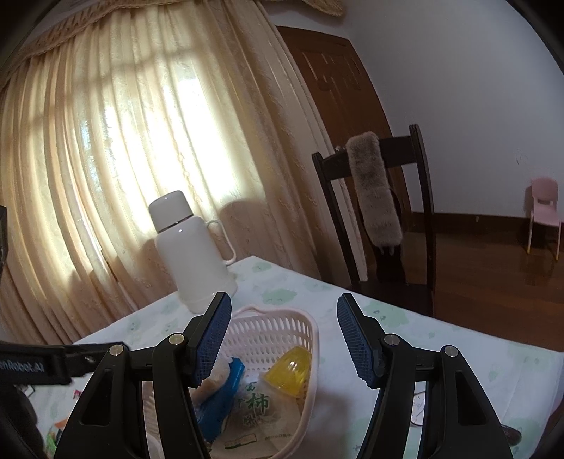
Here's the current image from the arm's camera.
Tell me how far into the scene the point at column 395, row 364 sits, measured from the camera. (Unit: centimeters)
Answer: Roughly 6cm.
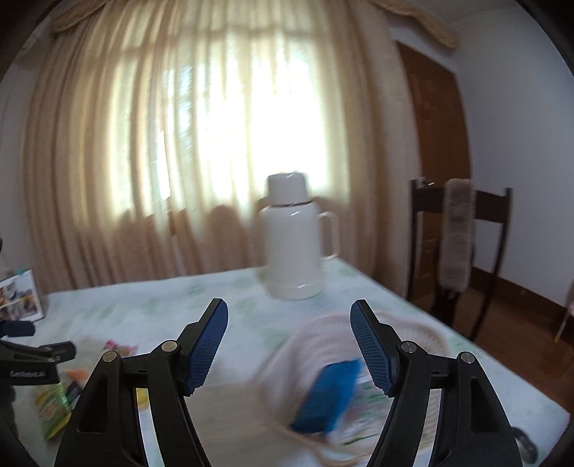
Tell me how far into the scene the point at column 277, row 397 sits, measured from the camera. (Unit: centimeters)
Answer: Roughly 20cm.
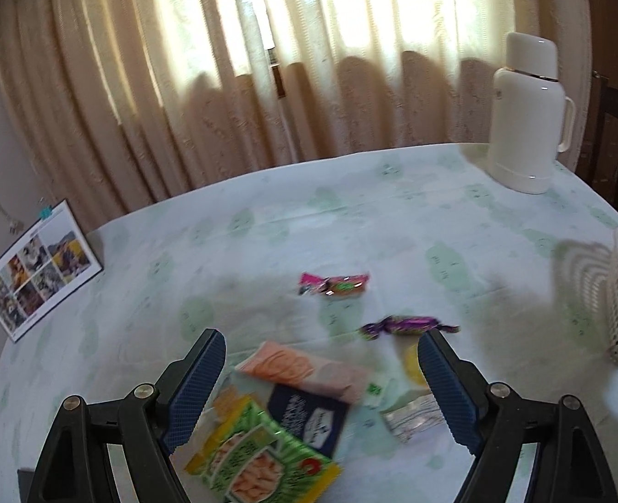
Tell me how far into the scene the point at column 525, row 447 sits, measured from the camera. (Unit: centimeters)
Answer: Roughly 12cm.
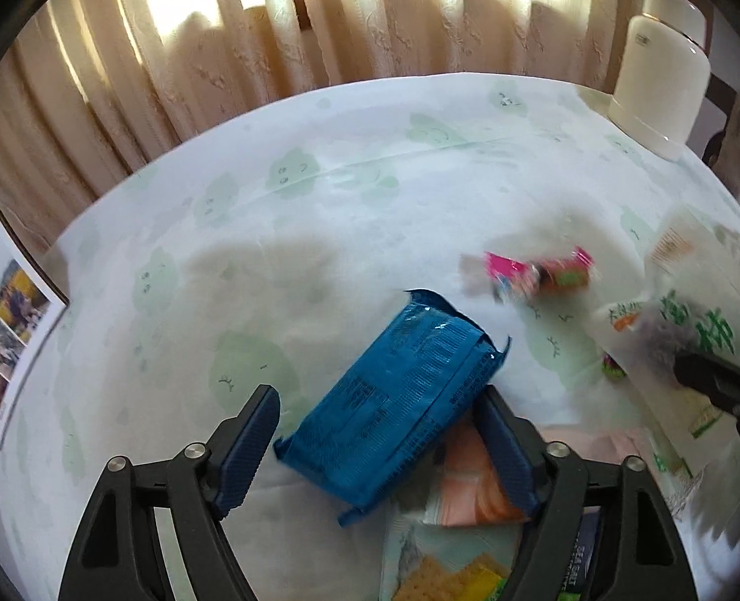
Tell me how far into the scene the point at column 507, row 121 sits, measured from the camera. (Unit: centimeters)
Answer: Roughly 23cm.
